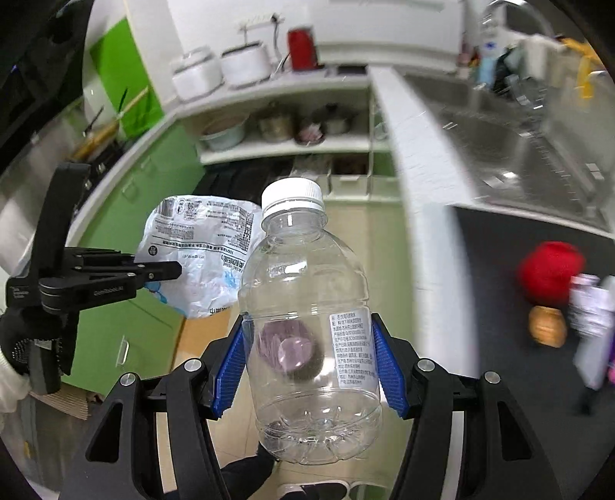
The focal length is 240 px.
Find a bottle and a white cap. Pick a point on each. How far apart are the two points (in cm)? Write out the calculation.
Bottle: pixel (310, 353), depth ≈ 8.4 cm
White cap: pixel (289, 193), depth ≈ 10.5 cm
Offset across the image ≈ 6.7 cm
Depth offset = 10.5 - 8.4 = 2.1 cm
Total distance = sqrt(offset across the image^2 + depth offset^2) = sqrt(6.7^2 + 2.1^2) = 7.0 cm
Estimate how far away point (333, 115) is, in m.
1.02
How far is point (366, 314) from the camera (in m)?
0.09
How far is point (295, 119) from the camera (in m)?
1.07
